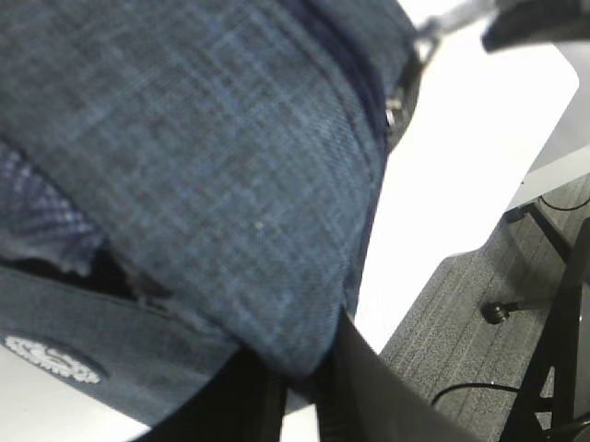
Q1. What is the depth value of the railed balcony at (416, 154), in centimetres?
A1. No railed balcony visible

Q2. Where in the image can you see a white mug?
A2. No white mug in this image

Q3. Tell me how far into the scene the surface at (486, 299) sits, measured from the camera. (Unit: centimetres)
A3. 143.5 cm

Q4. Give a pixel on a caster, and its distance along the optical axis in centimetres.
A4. (494, 313), 140.3 cm

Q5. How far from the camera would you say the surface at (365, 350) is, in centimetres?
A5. 8.9 cm

